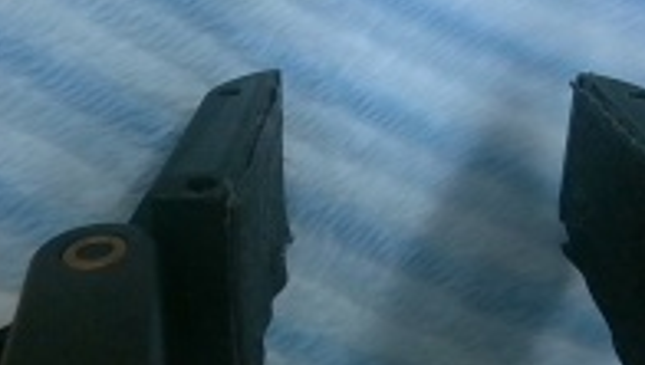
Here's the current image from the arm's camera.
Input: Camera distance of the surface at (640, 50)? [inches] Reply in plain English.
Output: Maybe 5.6 inches.
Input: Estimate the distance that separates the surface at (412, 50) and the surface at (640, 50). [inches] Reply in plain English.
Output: Roughly 1.9 inches.
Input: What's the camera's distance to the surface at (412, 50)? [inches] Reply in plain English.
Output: Estimated at 5.4 inches.
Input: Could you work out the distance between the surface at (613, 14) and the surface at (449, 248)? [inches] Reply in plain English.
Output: Somewhere around 2.4 inches.
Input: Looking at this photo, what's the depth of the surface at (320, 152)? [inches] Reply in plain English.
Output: About 5.2 inches from the camera.
